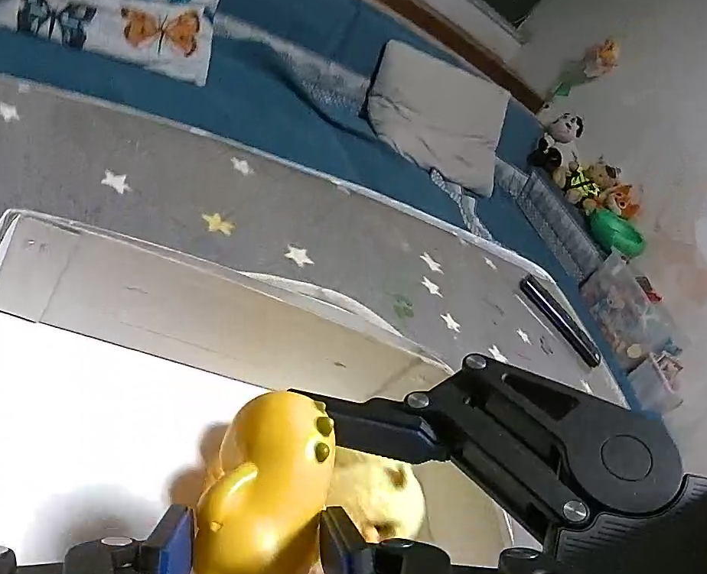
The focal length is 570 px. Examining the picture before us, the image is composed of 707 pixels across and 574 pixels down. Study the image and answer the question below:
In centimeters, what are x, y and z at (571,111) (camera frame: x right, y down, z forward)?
(109.1, -89.3, 259.1)

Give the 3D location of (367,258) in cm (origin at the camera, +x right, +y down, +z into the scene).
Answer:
(1.4, -2.7, 53.6)

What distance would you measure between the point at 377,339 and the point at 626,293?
6.451 feet

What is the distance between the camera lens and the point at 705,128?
2077 mm

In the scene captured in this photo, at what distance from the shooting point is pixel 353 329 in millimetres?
318

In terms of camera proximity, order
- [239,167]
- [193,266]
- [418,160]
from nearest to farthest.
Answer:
[193,266] → [239,167] → [418,160]

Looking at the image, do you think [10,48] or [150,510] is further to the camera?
[10,48]

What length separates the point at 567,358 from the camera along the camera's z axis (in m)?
0.720

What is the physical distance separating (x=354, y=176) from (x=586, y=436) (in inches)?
55.83

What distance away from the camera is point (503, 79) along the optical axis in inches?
104.87

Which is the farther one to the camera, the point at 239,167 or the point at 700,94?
the point at 700,94

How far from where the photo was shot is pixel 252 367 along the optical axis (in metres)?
0.319

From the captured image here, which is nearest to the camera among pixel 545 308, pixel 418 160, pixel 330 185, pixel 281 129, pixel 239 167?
pixel 239 167

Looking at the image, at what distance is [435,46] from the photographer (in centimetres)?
208.8

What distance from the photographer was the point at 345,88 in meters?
1.941

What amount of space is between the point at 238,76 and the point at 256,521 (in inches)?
63.49

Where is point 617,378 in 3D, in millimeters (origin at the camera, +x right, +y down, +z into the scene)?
(946, 284, 1846)

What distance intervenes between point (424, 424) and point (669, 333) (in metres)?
2.068

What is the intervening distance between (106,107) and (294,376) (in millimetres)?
306

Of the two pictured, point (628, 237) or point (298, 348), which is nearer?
point (298, 348)

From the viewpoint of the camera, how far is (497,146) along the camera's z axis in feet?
7.824

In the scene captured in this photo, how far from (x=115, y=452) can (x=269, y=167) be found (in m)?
0.364

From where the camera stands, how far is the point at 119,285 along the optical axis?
10.15 inches
